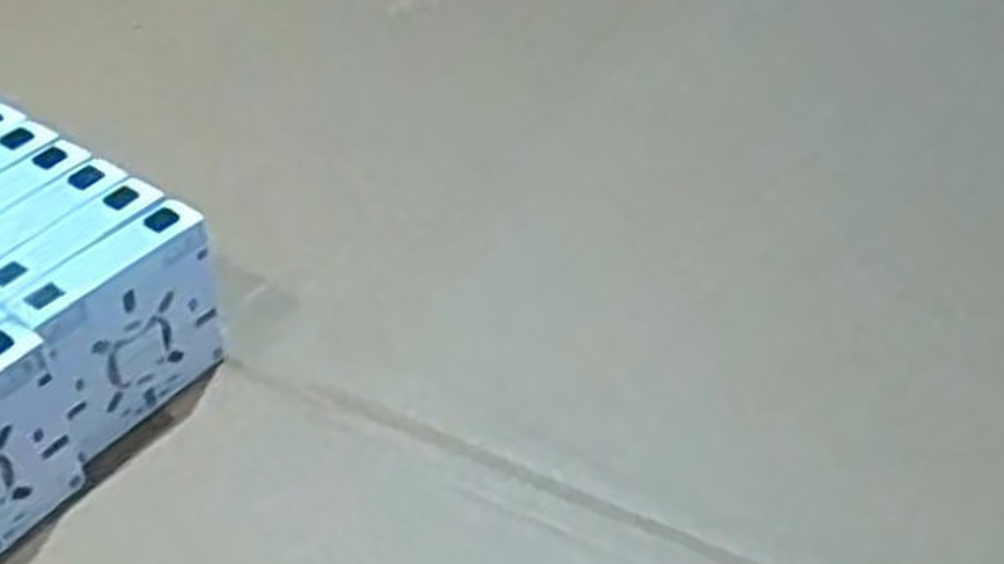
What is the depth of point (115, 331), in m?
0.477
